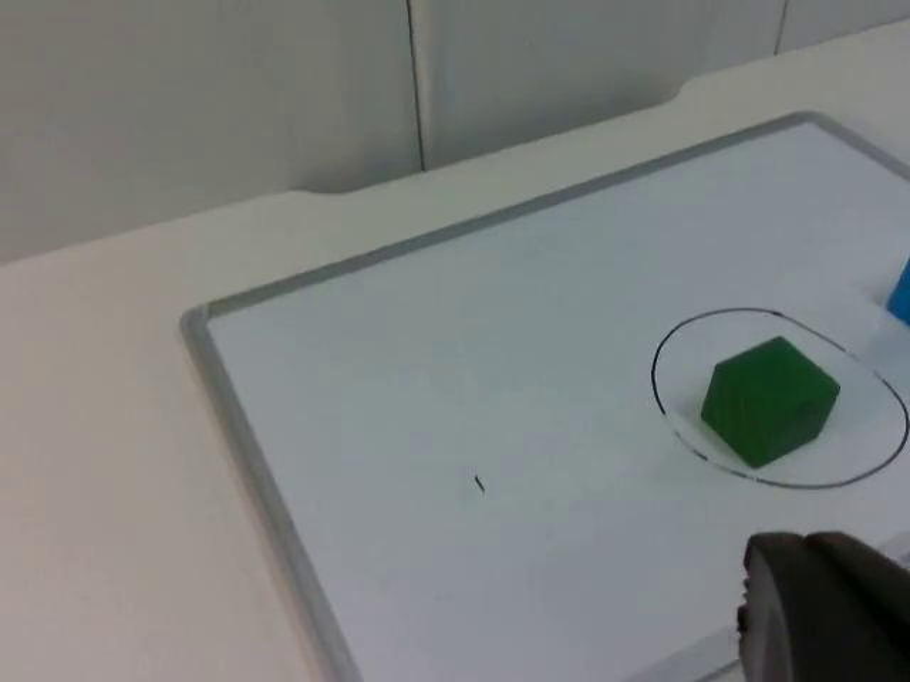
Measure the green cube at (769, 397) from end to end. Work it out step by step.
True size ≈ 6.6 cm
Edge pixels: (726, 442), (807, 358)
Size in pixels = √((807 − 726)² + (442 − 358)²) = 117 px
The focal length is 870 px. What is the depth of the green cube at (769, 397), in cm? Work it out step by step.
Depth = focal length × true size / size in pixels = 870 × 6.6 / 117 = 49.1 cm
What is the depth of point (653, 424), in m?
0.535
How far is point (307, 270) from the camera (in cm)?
65.7
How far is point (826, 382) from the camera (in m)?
0.492
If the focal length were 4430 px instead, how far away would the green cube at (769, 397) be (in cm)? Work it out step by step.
Depth = focal length × true size / size in pixels = 4430 × 6.6 / 117 = 249.9 cm
